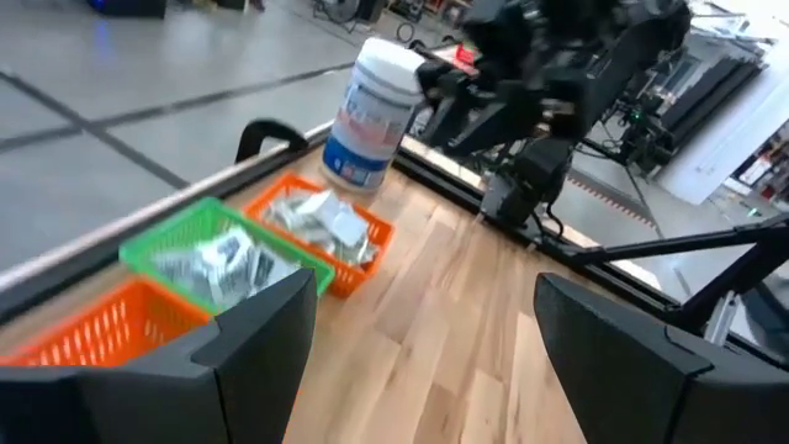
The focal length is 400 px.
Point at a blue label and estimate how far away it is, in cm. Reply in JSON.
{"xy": [355, 164], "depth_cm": 60.4}
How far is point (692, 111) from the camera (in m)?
4.59
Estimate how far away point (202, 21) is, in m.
3.54
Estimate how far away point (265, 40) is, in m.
3.84
